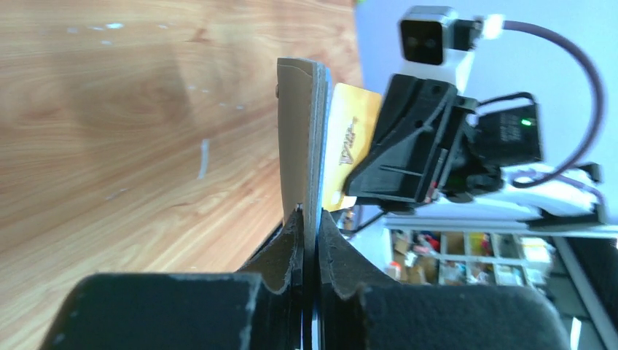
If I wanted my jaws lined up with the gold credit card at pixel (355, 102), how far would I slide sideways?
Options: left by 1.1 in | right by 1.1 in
right by 1.1 in
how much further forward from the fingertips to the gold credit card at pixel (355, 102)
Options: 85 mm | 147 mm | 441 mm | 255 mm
85 mm
